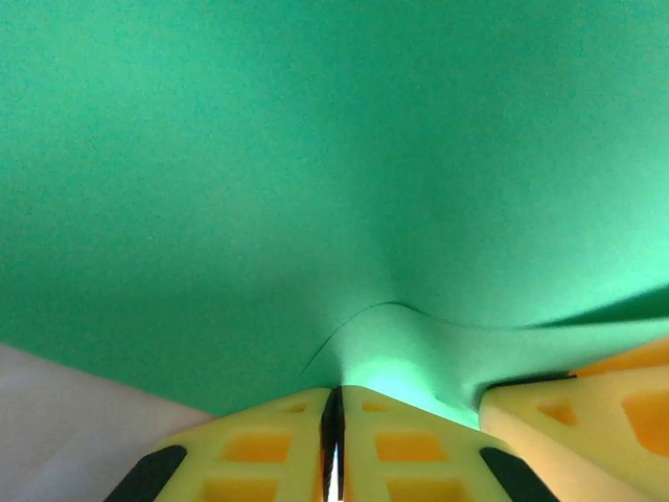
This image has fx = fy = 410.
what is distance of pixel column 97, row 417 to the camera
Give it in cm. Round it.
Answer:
approx. 6 centimetres
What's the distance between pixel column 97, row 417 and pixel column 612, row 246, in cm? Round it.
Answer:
approx. 10 centimetres
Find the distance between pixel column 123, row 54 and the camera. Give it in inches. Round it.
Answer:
approx. 2 inches
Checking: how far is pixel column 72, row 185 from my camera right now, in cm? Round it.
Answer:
approx. 5 centimetres
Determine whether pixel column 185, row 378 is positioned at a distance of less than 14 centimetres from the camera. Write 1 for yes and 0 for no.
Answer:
1
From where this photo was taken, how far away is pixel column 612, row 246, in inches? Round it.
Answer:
approx. 3 inches
